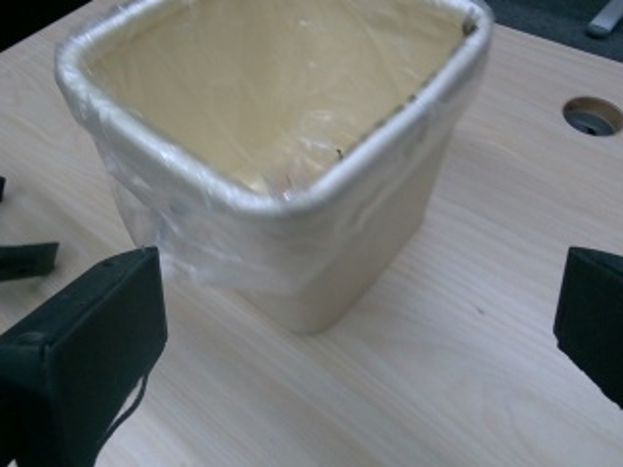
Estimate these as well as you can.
### How much is the distance from the surface at column 74, row 251 to the surface at column 306, row 156? In cm, please. Digits only.
18.8

### depth check: the surface at column 306, row 156 vs the surface at column 388, row 164, which is farther
surface at column 306, row 156

### how far away is the surface at column 232, row 195 from the camera in this shot
In cm, please. Digits only.
14.5

